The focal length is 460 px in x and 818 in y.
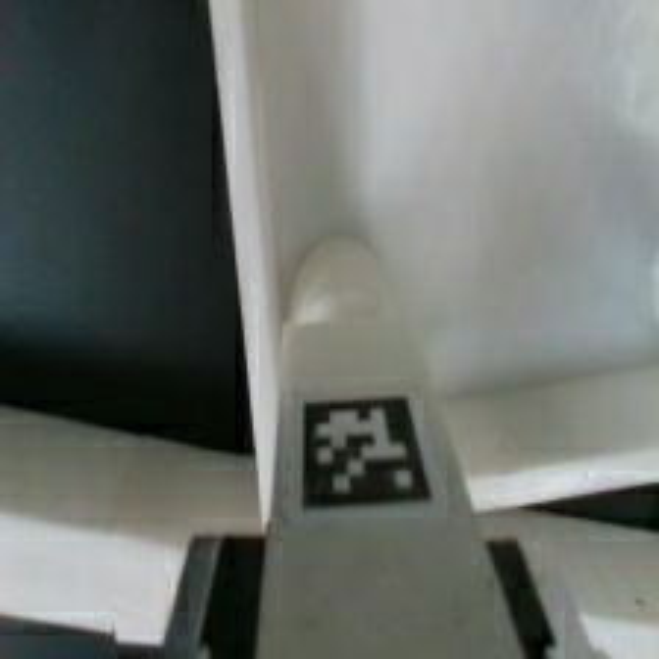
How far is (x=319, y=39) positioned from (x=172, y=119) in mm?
44

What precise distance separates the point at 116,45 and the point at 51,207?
0.113 ft

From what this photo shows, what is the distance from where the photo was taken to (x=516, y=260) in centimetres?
14.6

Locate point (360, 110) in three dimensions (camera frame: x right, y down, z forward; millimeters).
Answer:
(7, -35, 133)

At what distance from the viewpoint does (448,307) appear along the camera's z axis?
148 millimetres

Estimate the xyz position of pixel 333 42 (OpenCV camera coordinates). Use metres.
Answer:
(0.000, -0.044, 0.129)

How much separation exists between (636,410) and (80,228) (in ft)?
0.562

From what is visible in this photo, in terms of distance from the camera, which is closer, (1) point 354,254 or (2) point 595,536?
(1) point 354,254

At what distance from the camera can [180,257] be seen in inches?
5.61

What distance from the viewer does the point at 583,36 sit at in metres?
0.131

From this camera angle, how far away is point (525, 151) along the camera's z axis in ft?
0.453

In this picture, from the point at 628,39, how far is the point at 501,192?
4.1 centimetres

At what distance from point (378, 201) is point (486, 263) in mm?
36

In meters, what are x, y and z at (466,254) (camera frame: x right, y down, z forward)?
(0.041, -0.012, 0.144)

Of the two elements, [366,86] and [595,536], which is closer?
[366,86]

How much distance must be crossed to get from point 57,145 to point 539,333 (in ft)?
0.493

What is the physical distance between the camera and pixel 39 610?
0.130 m

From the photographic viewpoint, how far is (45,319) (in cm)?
14.5

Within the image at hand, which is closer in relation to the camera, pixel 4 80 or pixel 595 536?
pixel 4 80

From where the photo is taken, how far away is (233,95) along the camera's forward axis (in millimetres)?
105

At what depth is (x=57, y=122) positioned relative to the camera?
132 millimetres
